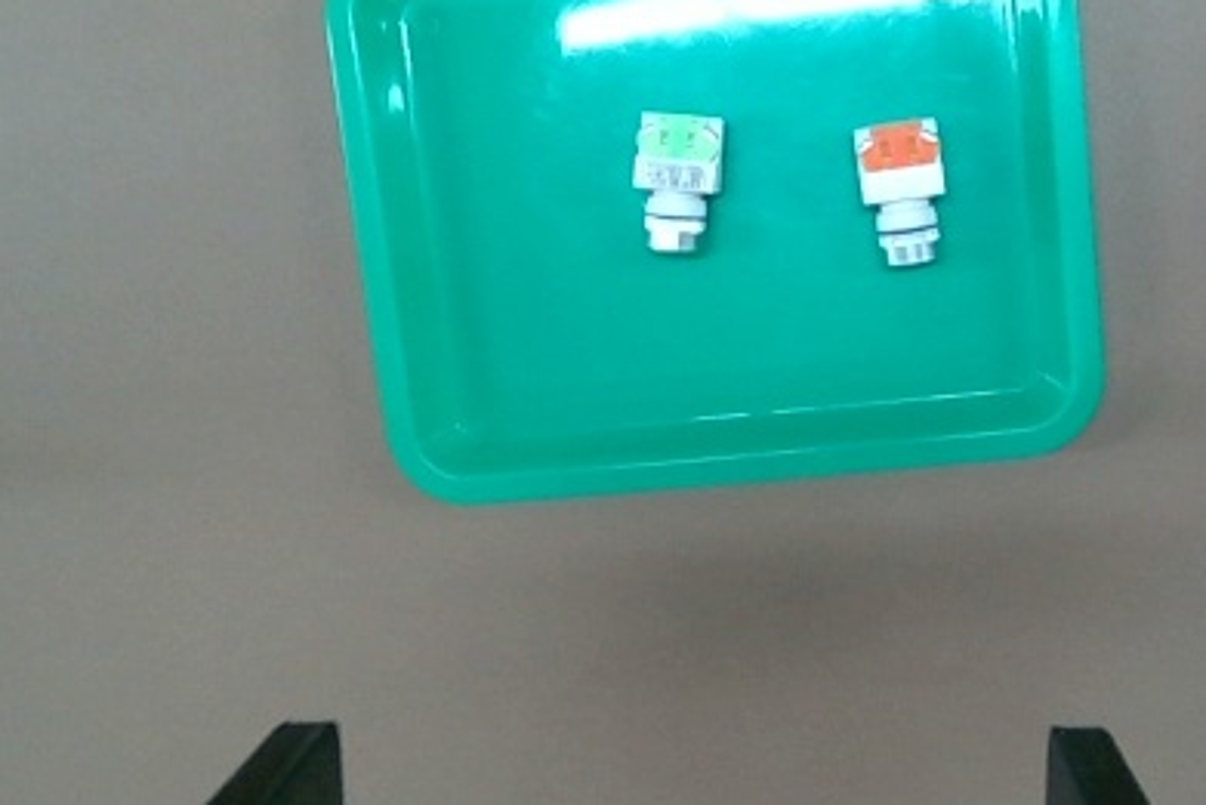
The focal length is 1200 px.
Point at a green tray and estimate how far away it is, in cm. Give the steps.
Location: (556, 359)
Edges: (356, 221), (1086, 148)
Size in the image = sqrt((1086 - 356)**2 + (221 - 148)**2) = 734 px
Actual size ~ 32.8 cm
Distance = focal length * actual size / size in the image = 1200 * 32.8 / 734 = 53.6 cm
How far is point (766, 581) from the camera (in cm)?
58.3
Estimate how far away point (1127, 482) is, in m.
0.565
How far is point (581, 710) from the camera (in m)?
0.598
